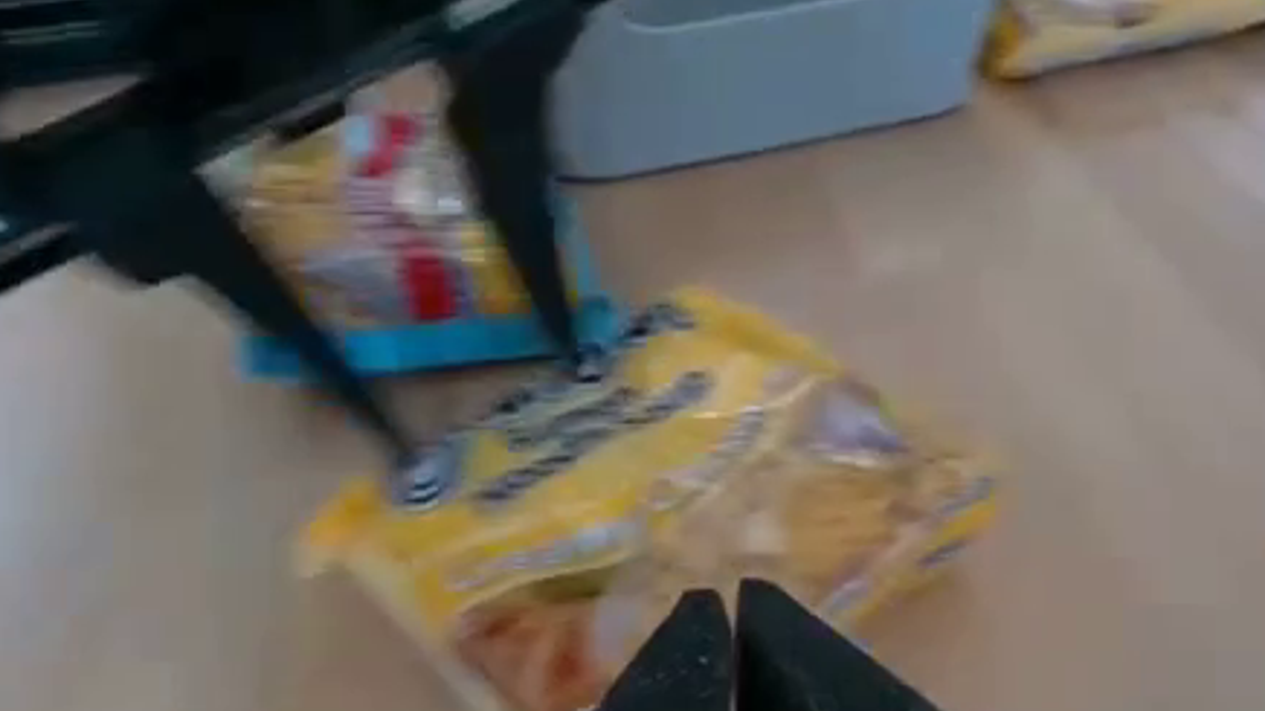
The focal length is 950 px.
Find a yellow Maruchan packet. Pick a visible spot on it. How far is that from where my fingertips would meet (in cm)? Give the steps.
Where the fingertips would meet: pixel (714, 650), depth ≈ 10.9 cm
Yellow Maruchan packet: pixel (712, 468), depth ≈ 21.5 cm
Forward = object depth - fingertip depth = 21.5 - 10.9 = 10.6 cm
Right of the fingertips ≈ 1.0 cm
Down from the fingertips ≈ -2.3 cm
Straight-line distance = √(forward² + right² + down²) = √(10.6² + 1.0² + (-2.3)²) = 10.9 cm
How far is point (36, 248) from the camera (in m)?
0.18
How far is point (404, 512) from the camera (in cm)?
21.9
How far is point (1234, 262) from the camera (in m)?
0.31
